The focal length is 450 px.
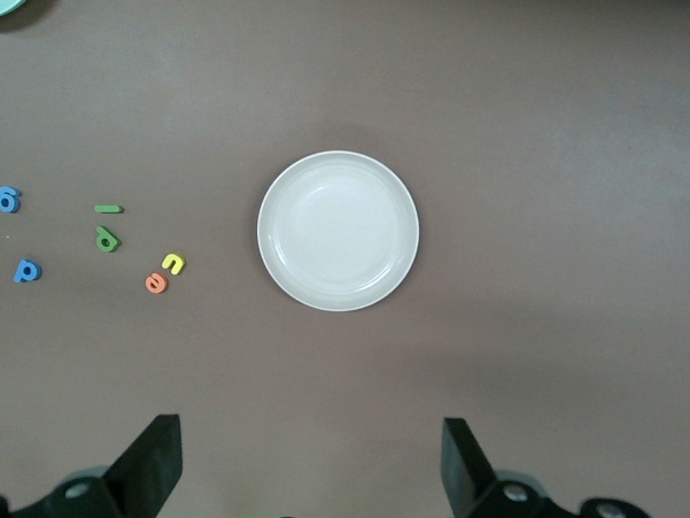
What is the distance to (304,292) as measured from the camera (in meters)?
0.573

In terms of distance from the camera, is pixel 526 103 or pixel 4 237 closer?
pixel 526 103

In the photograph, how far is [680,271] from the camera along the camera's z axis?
1.877 feet

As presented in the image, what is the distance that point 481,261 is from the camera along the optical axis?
57.5 centimetres

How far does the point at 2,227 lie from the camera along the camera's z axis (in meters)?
0.581

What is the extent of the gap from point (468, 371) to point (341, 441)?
8.04 inches

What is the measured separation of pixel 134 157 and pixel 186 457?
0.423m

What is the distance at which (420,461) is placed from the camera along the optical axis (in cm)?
62.6

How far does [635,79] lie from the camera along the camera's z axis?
0.533 meters

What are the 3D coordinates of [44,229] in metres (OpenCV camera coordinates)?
(-0.396, -0.039, 0.580)

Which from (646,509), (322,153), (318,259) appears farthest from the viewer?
(646,509)

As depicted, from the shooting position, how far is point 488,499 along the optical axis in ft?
0.335

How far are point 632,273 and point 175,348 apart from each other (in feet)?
2.023

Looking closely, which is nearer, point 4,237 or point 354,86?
point 354,86

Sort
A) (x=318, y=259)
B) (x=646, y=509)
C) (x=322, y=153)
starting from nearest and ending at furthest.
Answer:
(x=322, y=153) → (x=318, y=259) → (x=646, y=509)

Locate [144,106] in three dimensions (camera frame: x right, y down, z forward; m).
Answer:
(-0.249, -0.189, 0.550)

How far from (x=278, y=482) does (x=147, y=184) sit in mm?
454

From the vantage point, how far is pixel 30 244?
0.584m

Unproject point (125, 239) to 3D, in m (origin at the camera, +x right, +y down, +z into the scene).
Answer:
(-0.287, -0.025, 0.580)

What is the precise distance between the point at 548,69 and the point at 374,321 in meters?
0.376

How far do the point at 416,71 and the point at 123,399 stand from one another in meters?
0.588

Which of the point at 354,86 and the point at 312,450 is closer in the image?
the point at 354,86

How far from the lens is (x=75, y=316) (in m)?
0.601
